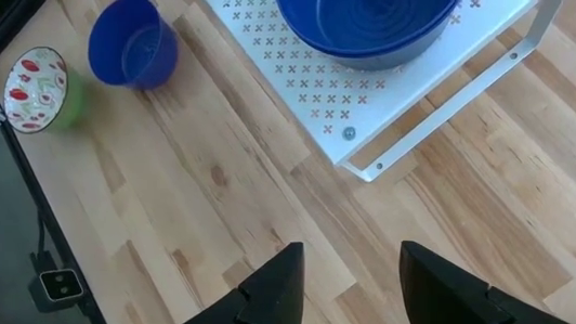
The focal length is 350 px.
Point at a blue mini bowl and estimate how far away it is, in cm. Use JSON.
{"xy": [372, 33], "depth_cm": 23.8}
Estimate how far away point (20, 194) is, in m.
0.542
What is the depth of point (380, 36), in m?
0.236
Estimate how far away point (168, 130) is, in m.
0.468
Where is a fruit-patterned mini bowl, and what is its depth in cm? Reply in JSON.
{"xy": [42, 92], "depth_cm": 51.7}
